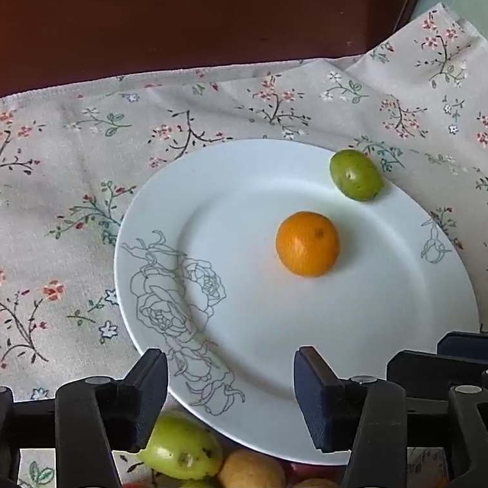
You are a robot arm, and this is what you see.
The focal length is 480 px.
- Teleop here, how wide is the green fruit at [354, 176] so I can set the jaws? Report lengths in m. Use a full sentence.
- A gripper closing on the green fruit at [354, 176] needs an opening of about 0.037 m.
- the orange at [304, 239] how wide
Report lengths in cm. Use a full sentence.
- Width-wise, the orange at [304, 239] comes in at 3.4 cm.
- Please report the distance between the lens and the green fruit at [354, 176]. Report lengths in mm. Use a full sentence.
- Seen from the camera, the green fruit at [354, 176] lies at a depth of 293 mm.
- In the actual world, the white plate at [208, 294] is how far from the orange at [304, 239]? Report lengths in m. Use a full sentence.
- The Euclidean distance from the white plate at [208, 294] to the orange at [304, 239] measures 0.058 m.
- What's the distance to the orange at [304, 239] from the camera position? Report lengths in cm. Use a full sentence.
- The range from the camera to the orange at [304, 239] is 24.9 cm.
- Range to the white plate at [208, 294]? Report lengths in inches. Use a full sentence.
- In this image, the depth of the white plate at [208, 294] is roughly 9.4 in.
